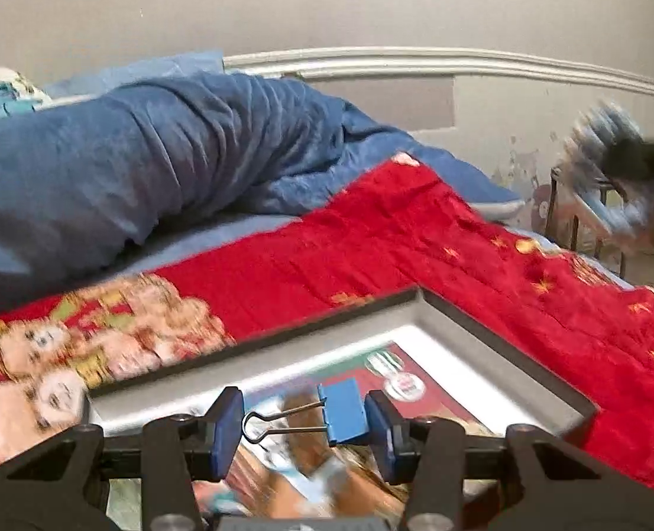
- front-most of the rolled blue blanket near (100, 183), the blue binder clip near (339, 411): blue binder clip
- distant one of pixel (404, 103), the shallow black box near (503, 342): pixel (404, 103)
- farther from viewpoint pixel (636, 51) vs pixel (163, 235): pixel (636, 51)
- estimated 3D distance, the blue binder clip near (339, 411) to pixel (244, 330) (cm): 31.8
